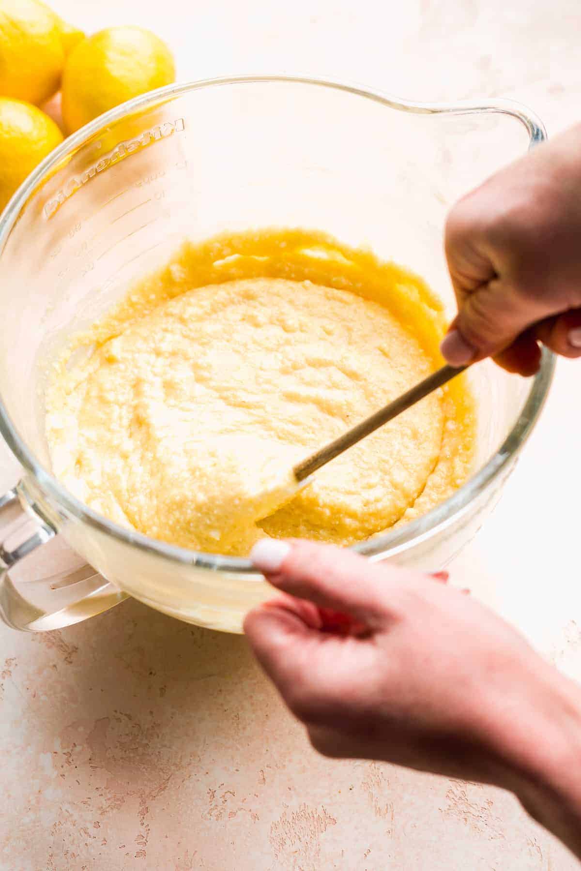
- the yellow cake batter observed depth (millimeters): 566
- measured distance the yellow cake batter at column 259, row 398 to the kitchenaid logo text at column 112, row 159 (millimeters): 130
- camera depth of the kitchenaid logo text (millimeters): 552
